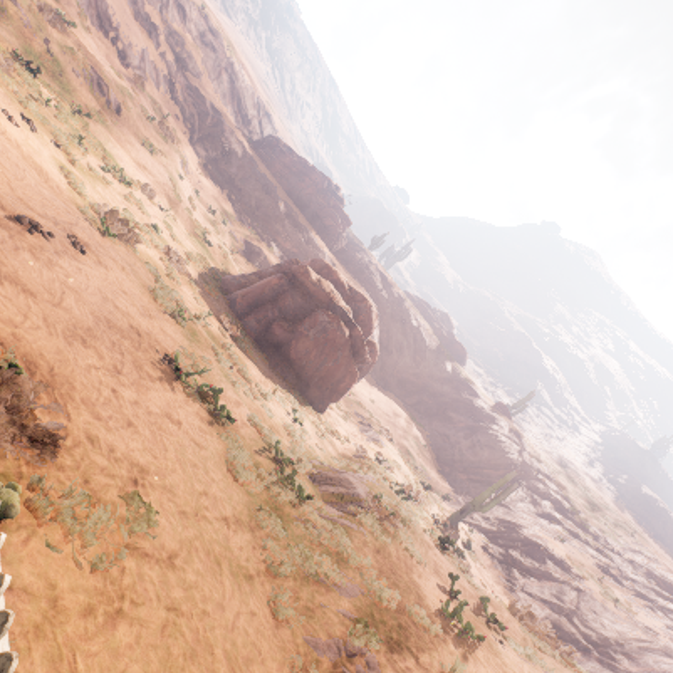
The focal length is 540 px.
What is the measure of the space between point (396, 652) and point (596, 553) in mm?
40999

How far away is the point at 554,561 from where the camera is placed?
35.1 meters

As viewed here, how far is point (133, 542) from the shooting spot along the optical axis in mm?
5910

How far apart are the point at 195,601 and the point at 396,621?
14.6ft

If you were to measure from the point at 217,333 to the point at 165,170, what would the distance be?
15.8 m

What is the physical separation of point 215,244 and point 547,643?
24831mm

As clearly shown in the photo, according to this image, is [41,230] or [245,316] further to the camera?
[245,316]

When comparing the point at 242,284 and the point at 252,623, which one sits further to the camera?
the point at 242,284

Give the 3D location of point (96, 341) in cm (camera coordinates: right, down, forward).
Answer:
(-389, 7, 855)

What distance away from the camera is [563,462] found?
6499 centimetres

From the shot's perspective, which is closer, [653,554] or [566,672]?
[566,672]

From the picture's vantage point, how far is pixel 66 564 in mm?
4843

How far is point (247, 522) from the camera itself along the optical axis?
897cm

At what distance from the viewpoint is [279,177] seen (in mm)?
51884

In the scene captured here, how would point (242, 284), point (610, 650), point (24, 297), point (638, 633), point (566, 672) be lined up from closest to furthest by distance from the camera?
point (24, 297)
point (566, 672)
point (242, 284)
point (610, 650)
point (638, 633)

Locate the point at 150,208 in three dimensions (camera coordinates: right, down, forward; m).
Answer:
(-8.03, -5.48, 22.75)

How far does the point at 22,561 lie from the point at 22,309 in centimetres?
393

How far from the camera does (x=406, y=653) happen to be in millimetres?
8649

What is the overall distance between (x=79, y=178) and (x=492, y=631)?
16626 mm

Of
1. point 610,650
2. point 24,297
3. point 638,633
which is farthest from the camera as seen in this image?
point 638,633

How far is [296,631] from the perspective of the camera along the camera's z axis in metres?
7.58

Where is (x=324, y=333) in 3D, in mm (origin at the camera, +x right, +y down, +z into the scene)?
(-561, -164, 23321)

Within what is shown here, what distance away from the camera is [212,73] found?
52.1 metres
